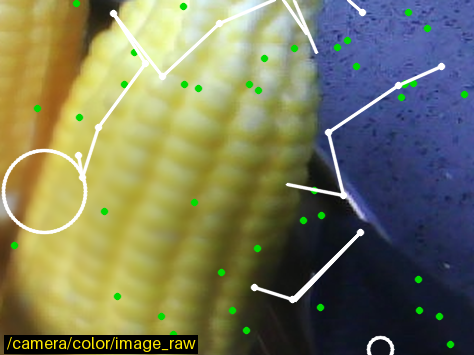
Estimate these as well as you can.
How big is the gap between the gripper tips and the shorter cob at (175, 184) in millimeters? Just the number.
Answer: 25
